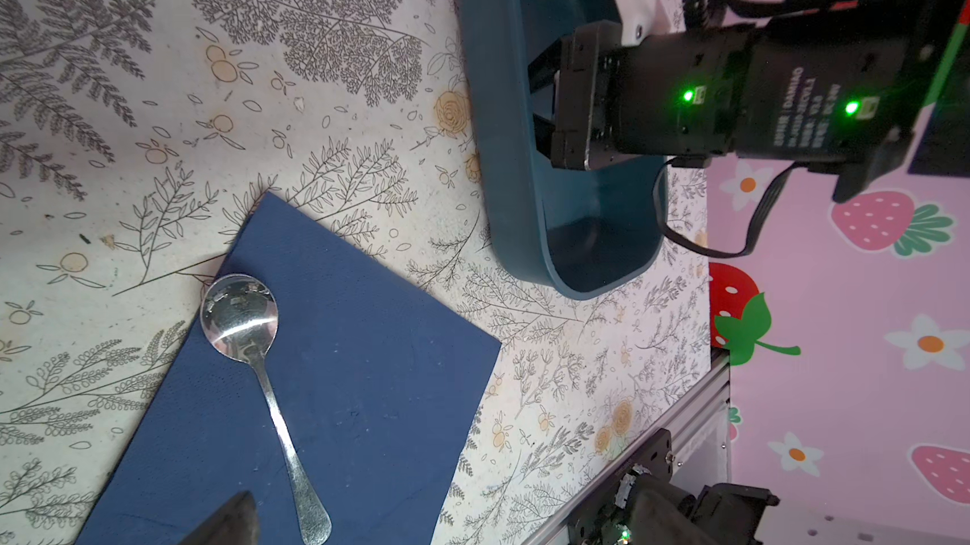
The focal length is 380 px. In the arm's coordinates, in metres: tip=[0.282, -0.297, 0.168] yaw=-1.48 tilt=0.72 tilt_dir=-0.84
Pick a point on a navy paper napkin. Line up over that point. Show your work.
Navy paper napkin: pixel (378, 363)
Where the gripper would land: (286, 375)
Offset right in the picture: about 0.058 m
Offset up in the picture: about -0.002 m
Picture right, in the arm's axes = (cos(yaw), sin(yaw)) = (cos(-1.48), sin(-1.48)) = (0.091, -0.996)
Picture up, in the arm's axes = (-sin(yaw), cos(yaw)) = (0.996, 0.091)
Move = offset right * picture right + offset up * picture up = 0.058 * (0.091, -0.996) + (-0.002) * (0.996, 0.091) = (0.003, -0.058) m
New position = tip + move = (0.282, -0.297) + (0.003, -0.058) = (0.285, -0.355) m
Distance to move = sqrt(0.003^2 + (-0.058)^2) = 0.058 m
Lined up to begin with (within 0.02 m)? 0.058 >= 0.02, so no
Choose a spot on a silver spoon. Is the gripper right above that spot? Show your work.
Silver spoon: pixel (237, 313)
Where the gripper would land: (286, 375)
Offset right in the picture: about -0.025 m
Offset up in the picture: about 0.036 m
Picture right, in the arm's axes = (cos(yaw), sin(yaw)) = (cos(-1.48), sin(-1.48)) = (0.091, -0.996)
Picture up, in the arm's axes = (-sin(yaw), cos(yaw)) = (0.996, 0.091)
Move = offset right * picture right + offset up * picture up = -0.025 * (0.091, -0.996) + 0.036 * (0.996, 0.091) = (0.034, 0.028) m
New position = tip + move = (0.282, -0.297) + (0.034, 0.028) = (0.316, -0.269) m
Distance to move = sqrt(0.034^2 + 0.028^2) = 0.044 m
Lined up (within 0.02 m)? 0.044 >= 0.02, so no
